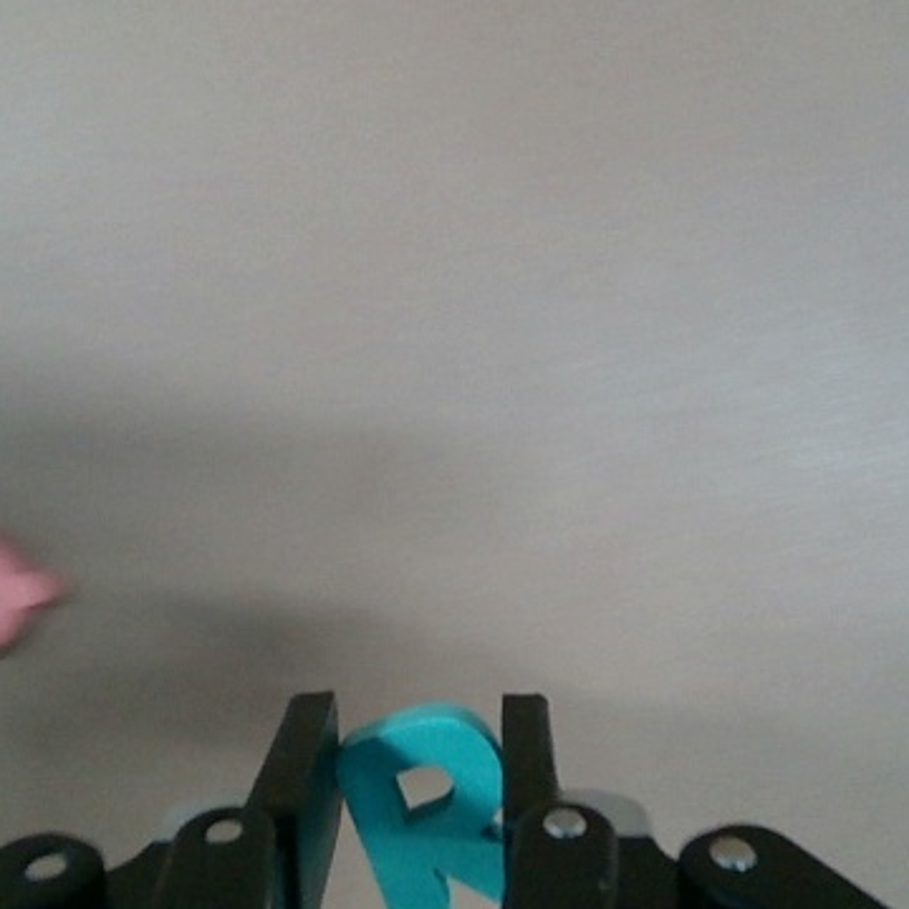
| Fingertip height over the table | 8.5 centimeters. |
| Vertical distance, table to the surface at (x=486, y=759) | 9.4 centimeters. |
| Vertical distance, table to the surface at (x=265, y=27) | 0.0 centimeters. |
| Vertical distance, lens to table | 25.2 centimeters. |
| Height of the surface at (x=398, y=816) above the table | 9.1 centimeters. |
